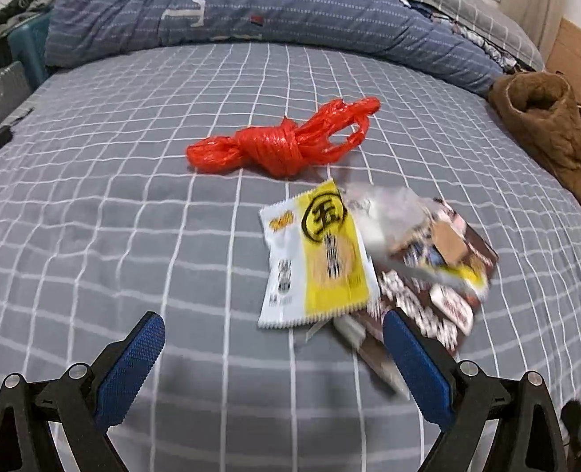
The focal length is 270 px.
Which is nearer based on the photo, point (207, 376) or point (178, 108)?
point (207, 376)

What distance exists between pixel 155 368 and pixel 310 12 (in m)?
0.78

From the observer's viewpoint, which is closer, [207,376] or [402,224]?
[207,376]

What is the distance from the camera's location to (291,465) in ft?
0.44

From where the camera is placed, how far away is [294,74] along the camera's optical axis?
499 millimetres

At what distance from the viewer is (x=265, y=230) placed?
0.797 ft

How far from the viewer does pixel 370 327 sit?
164 mm

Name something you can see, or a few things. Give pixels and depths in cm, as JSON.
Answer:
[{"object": "red plastic bag", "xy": [284, 144], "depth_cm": 25.5}]

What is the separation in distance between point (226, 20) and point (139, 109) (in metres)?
0.41

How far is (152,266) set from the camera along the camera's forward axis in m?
0.21

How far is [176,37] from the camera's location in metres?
0.57

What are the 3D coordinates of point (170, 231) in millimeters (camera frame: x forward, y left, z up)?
(233, 110, 4)

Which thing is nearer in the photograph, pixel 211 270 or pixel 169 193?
pixel 211 270

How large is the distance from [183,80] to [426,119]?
48.0 centimetres

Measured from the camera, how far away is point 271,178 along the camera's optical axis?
0.28 metres

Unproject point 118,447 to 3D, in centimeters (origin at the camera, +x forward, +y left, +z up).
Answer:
(11.9, 11.9, -15.0)

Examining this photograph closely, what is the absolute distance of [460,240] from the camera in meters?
0.21

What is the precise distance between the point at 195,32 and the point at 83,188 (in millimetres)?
603
